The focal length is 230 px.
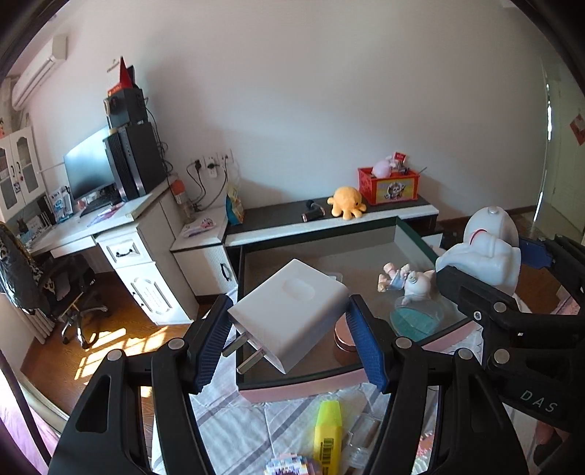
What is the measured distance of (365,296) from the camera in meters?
0.30

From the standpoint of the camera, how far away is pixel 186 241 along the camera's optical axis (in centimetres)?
108.7

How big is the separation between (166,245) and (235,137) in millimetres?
695

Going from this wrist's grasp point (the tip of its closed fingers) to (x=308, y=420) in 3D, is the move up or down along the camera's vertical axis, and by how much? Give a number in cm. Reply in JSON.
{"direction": "down", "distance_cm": 14.9}

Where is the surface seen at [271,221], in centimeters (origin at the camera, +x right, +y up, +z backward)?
(-8.9, 10.0, -119.3)

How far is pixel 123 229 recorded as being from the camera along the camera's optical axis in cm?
79.7

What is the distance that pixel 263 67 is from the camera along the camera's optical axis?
0.95 metres

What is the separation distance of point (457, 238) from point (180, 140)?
2068 millimetres

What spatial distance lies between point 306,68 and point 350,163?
63.6 centimetres

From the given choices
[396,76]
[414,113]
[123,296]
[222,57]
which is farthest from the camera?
[123,296]

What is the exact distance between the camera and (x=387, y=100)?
3.518ft

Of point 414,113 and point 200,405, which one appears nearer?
point 200,405

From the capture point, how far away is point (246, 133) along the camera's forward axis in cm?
114.5

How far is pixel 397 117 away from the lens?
1126mm

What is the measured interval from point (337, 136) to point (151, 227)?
1.11 metres

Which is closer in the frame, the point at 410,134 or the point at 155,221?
the point at 155,221

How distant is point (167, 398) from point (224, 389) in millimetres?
215

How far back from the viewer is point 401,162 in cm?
123.7

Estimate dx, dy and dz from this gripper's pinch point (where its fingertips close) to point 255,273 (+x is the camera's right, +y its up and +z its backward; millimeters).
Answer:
(-53, -19, -231)

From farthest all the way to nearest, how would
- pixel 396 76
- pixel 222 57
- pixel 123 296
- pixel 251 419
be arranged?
pixel 123 296 → pixel 396 76 → pixel 222 57 → pixel 251 419

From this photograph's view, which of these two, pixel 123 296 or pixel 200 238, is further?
pixel 123 296

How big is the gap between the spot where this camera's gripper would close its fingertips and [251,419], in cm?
16.6

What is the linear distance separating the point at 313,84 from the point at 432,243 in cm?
114.3

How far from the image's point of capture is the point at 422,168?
130.8cm

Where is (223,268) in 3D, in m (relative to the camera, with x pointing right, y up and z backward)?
(-0.336, -0.145, -1.133)

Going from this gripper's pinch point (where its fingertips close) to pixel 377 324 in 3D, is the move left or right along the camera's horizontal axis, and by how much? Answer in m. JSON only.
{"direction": "right", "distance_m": 0.037}

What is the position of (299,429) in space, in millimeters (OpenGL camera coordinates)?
(11, -190, -167)
